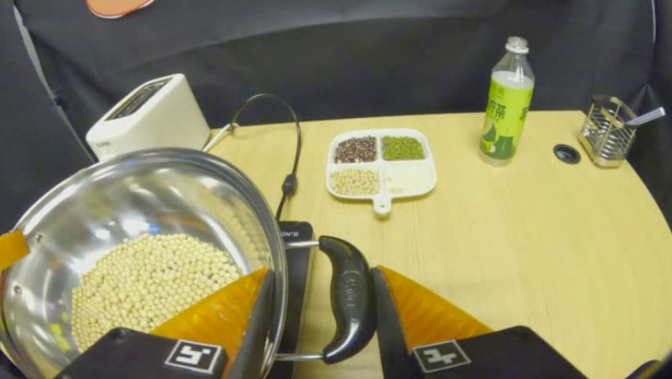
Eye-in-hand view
[request] Is the divided tray at 381,164 small enough across to fit a 0.3 meters opening?
[reply] yes
[request] Please tell me the depth of the bottle at 507,104 as seen from the camera.
[reply] about 0.332 meters
